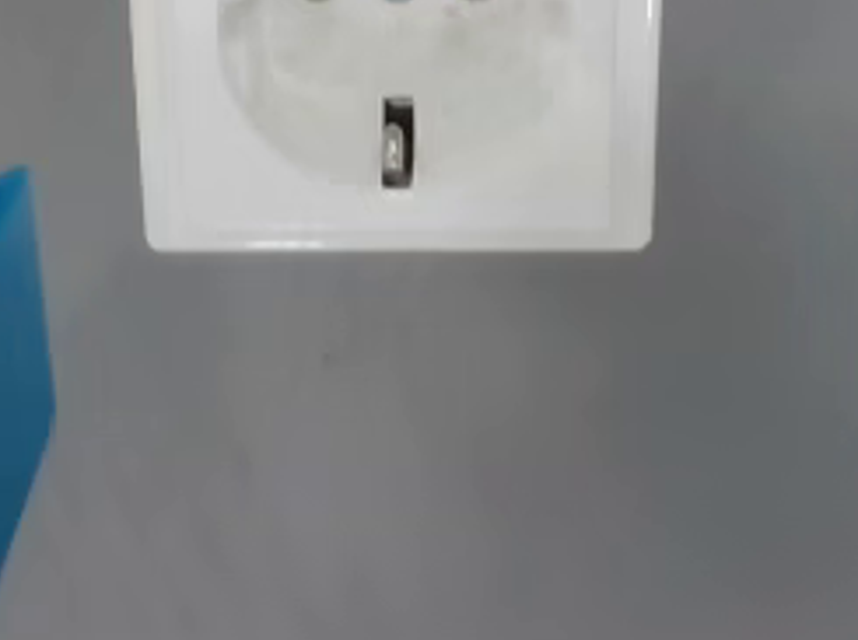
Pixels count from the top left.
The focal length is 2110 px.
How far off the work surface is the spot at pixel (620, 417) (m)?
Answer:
Approximately 0.000 m.
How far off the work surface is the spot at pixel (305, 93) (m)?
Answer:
Approximately 0.044 m.
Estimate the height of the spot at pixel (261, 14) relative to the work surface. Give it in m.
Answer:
Approximately 0.045 m.
